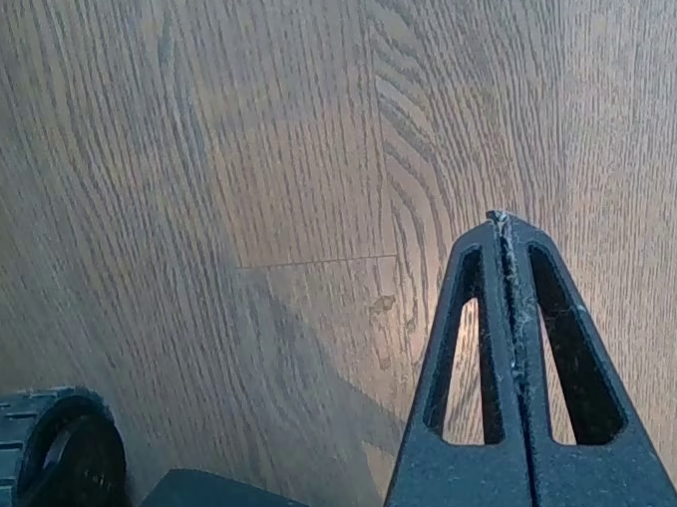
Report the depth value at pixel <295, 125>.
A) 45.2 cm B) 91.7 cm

A

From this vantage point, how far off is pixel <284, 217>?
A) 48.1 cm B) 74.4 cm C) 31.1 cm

A

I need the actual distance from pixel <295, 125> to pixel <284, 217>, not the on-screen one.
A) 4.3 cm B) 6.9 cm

B

